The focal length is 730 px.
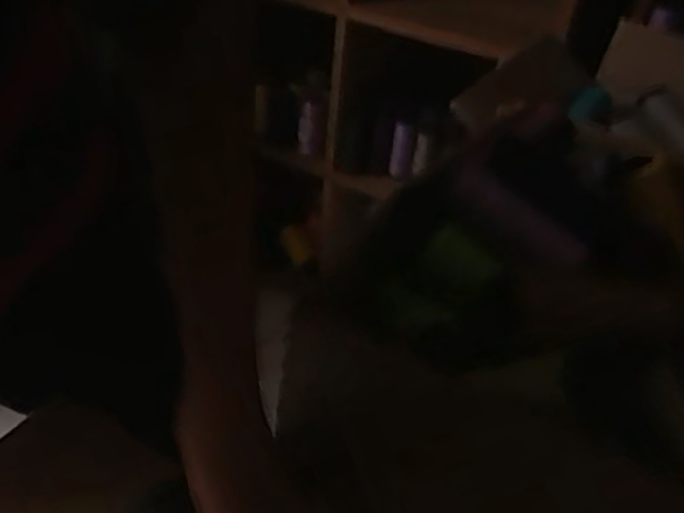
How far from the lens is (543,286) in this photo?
475 mm

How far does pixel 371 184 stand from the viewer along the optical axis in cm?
132.6

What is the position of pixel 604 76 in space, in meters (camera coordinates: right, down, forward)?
(0.340, -0.235, 0.975)

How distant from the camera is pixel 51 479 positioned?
42.7cm

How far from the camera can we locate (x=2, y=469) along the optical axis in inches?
17.05

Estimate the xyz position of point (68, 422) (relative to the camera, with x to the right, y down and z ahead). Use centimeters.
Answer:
(-17.6, 10.6, 45.8)

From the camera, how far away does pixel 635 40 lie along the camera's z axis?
3.084 feet

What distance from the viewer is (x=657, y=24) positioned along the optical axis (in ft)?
3.126

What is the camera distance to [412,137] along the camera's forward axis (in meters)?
1.270

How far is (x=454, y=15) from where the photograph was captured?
46.40 inches

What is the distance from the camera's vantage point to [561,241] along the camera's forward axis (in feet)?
1.646
